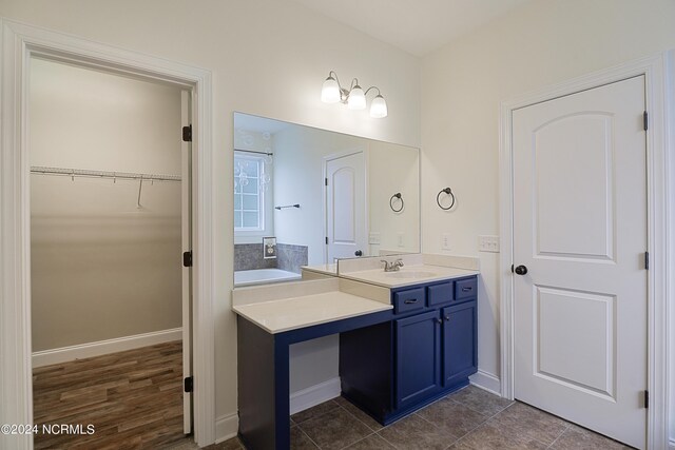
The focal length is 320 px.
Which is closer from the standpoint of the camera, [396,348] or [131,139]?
[396,348]

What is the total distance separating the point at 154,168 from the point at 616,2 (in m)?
4.01

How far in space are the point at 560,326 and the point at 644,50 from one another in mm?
1699

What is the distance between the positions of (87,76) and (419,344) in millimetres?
3819

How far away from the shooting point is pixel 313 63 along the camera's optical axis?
7.55ft

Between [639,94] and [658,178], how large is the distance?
0.49 metres

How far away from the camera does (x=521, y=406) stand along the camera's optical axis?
2248 millimetres

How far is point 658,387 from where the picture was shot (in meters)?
1.72

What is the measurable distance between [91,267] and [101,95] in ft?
5.56

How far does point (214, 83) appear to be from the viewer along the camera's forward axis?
74.4 inches

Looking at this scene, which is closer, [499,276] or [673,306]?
[673,306]

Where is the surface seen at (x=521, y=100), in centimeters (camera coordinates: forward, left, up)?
(228, -132, 89)

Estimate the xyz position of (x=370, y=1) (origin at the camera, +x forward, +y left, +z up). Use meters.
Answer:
(2.20, -0.23, 1.55)

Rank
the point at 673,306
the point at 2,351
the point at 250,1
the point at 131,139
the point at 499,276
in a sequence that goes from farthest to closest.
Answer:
the point at 131,139 → the point at 499,276 → the point at 250,1 → the point at 673,306 → the point at 2,351

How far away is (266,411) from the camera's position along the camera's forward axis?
62.9 inches

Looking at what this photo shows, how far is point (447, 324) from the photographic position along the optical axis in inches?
90.3

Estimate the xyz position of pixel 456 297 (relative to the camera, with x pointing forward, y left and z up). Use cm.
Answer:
(236, -88, -54)

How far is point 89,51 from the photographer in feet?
5.05

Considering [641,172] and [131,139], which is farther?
[131,139]

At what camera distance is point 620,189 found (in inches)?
73.0

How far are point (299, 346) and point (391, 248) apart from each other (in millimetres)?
1154

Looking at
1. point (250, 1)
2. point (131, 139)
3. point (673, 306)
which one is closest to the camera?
point (673, 306)

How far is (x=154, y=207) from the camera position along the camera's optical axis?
344 cm
